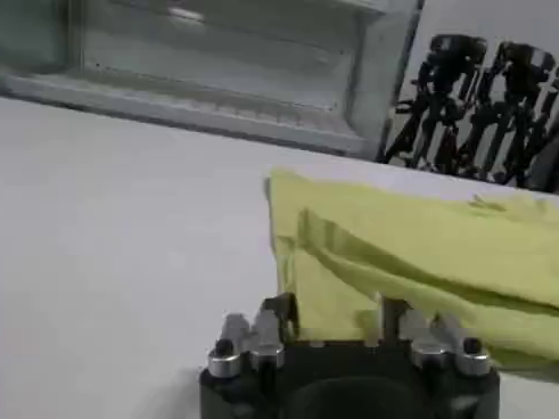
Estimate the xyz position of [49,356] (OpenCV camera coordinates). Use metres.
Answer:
(-0.102, 0.066, 0.176)

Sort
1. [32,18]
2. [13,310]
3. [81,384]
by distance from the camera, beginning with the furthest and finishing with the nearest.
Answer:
[32,18]
[13,310]
[81,384]

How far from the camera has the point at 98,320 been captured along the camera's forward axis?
20.0cm

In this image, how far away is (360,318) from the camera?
227 millimetres

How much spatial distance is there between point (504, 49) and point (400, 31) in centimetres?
43.2

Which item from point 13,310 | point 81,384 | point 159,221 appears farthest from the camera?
point 159,221

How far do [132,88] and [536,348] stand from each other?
1.125 meters

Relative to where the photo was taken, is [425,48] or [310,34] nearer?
[310,34]

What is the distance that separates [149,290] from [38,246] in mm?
84

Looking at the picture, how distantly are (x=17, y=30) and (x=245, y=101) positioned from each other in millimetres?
589

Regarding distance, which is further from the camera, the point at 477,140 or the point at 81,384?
the point at 477,140

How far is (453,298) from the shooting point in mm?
244

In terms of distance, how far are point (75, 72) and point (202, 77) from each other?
37.1cm

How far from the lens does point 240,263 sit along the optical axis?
269 mm

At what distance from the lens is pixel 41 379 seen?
165 millimetres

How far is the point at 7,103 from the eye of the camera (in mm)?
522

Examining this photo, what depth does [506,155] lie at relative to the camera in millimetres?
1341

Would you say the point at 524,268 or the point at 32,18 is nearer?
the point at 524,268

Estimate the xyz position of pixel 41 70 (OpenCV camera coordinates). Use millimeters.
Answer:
(-656, -387, 1106)

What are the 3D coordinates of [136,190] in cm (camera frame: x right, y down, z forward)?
(-12.8, -1.7, 35.2)

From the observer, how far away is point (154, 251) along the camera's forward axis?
0.266 metres

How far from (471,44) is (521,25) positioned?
745 millimetres

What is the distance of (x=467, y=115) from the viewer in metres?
1.180
